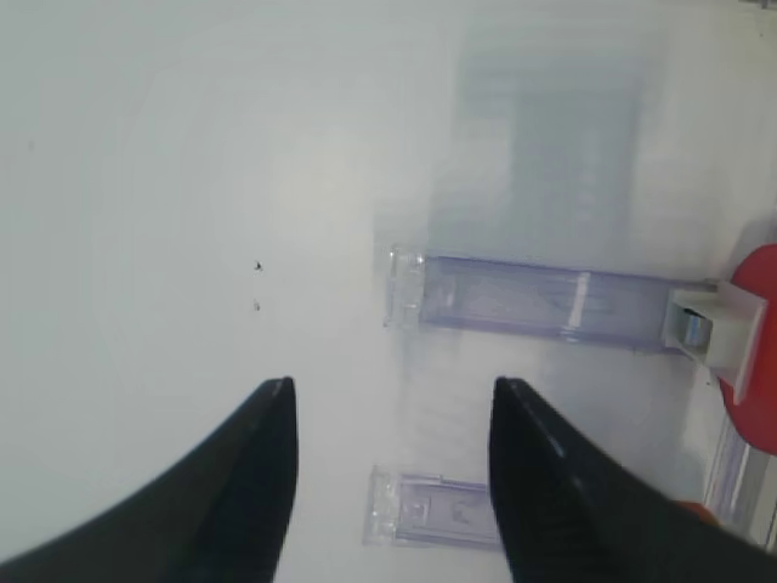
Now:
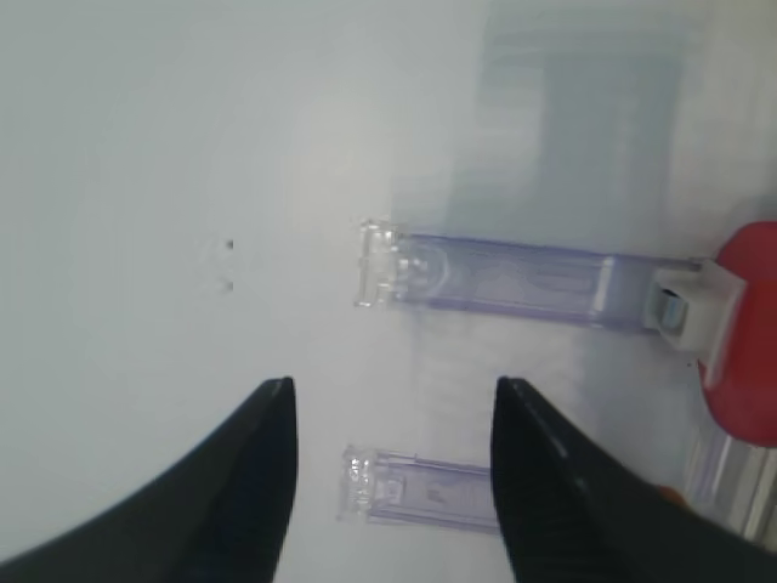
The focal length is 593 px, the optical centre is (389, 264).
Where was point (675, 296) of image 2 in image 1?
[697, 316]
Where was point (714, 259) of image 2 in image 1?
[729, 280]
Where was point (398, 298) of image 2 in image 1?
[423, 318]
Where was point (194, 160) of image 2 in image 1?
[227, 187]
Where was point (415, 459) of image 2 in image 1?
[441, 480]
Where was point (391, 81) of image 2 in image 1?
[420, 112]
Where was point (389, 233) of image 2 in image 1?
[414, 256]
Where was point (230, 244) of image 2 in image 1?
[258, 266]
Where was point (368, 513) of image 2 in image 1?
[394, 535]
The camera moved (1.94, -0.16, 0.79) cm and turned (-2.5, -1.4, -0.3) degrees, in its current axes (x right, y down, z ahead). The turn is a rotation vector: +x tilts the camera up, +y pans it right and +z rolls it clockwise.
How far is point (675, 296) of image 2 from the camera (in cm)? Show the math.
Match in image 1: (697, 316)
Lens distortion: small
With the camera's turn undone = (697, 316) rotated by (2.5, 1.4, 0.3) degrees = (714, 292)
Parallax in x = 714 - 675 = 39 px
Pixels from centre = 714 - 389 = 325 px
Depth = (focal length * move right - pixels from centre * move ahead) / parallax = (593 * 1.94 - 325 * 0.79) / 39 = (1150.42 - 256.75) / 39 = 893.67 / 39 = 22.9 cm
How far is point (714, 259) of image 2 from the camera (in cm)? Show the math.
Match in image 1: (729, 280)
Lens distortion: small
With the camera's turn undone = (729, 280) rotated by (2.5, 1.4, 0.3) degrees = (748, 256)
Parallax in x = 748 - 714 = 34 px
Pixels from centre = 748 - 389 = 359 px
Depth = (focal length * move right - pixels from centre * move ahead) / parallax = (593 * 1.94 - 359 * 0.79) / 34 = (1150.42 - 283.61) / 34 = 866.81 / 34 = 25.5 cm
